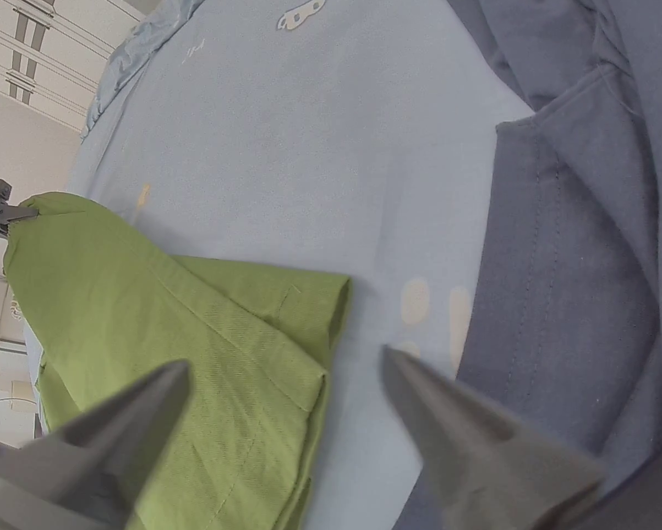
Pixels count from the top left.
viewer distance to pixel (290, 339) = 0.106 meters
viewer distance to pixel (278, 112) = 0.163 meters
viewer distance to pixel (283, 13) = 0.194 meters
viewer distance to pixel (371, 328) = 0.106 meters
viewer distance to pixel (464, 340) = 0.089 meters
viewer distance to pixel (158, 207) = 0.226 meters
